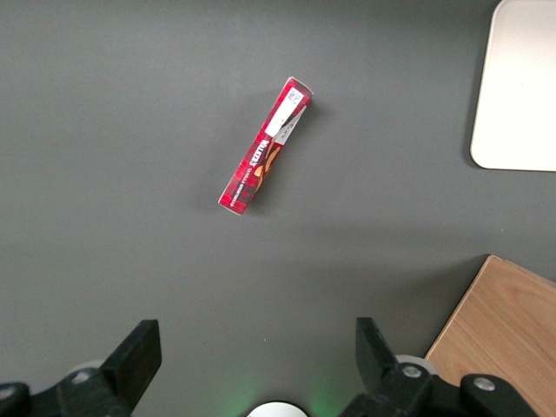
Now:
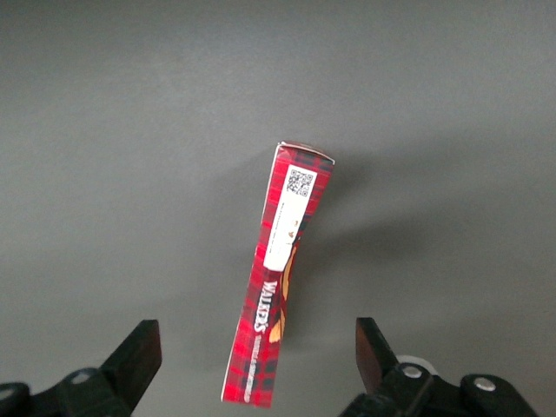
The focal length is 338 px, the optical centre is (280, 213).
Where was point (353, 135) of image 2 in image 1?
[330, 95]
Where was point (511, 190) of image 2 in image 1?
[404, 154]
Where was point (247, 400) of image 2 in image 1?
[231, 205]
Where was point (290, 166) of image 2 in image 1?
[292, 88]
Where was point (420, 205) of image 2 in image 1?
[354, 147]
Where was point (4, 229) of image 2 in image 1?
[115, 85]
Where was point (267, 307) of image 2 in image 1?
[259, 153]
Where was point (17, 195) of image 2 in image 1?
[131, 67]
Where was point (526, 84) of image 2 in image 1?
[426, 98]
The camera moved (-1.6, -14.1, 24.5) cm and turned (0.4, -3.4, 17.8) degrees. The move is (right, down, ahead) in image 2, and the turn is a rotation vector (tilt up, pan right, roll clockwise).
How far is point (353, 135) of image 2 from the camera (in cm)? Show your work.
Same point in image 1: (330, 95)
Lens distortion: small
Without the rotation = (330, 95) rotated by (-0.4, 3.4, -17.8) degrees = (312, 84)
Disparity in y = 84 - 135 = -51 px
Pixels from centre = 84 - 213 = -129 px
Depth = (focal length * move down - pixels from centre * move ahead) / disparity = (338 * (-14.1) - (-129) * 24.5) / (-51) = (-4765.8 - (-3160.5)) / (-51) = -1605.3 / (-51) = 31.5 cm
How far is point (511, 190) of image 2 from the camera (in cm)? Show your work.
Same point in image 1: (404, 154)
Lens distortion: small
Without the rotation = (404, 154) rotated by (-0.4, 3.4, -17.8) degrees = (402, 116)
Disparity in x = 402 - 511 = -109 px
Pixels from centre = 402 - 280 = 122 px
Depth = (focal length * move right - pixels from centre * move ahead) / disparity = (338 * (-1.6) - 122 * 24.5) / (-109) = (-540.8 - 2989) / (-109) = -3529.8 / (-109) = 32.4 cm
